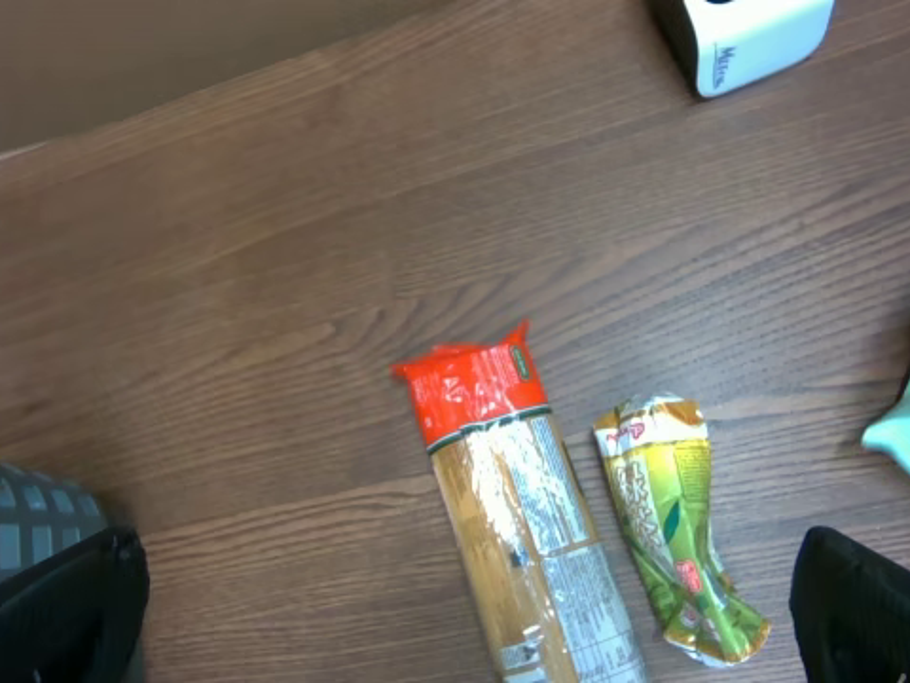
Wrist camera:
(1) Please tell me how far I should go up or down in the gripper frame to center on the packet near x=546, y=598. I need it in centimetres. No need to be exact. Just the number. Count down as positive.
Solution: 20
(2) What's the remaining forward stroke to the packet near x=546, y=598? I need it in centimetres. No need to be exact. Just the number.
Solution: 17
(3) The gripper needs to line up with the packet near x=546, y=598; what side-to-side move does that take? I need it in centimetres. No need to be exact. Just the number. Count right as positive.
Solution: 5
